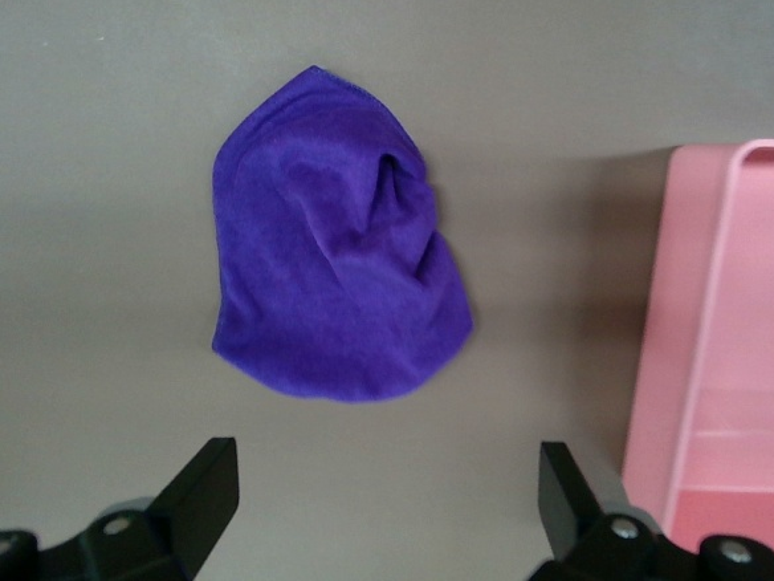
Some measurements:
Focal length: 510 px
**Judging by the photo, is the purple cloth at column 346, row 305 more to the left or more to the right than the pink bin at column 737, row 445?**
Left.

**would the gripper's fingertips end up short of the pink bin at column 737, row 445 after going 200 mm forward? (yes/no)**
Yes.

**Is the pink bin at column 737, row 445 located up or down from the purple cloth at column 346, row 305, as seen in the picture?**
Down.

